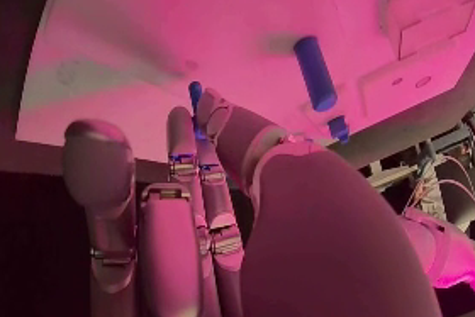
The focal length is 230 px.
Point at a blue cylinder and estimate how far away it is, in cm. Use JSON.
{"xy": [312, 65], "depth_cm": 12.4}
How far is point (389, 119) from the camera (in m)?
0.35
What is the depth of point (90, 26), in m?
0.08
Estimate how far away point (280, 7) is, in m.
0.11
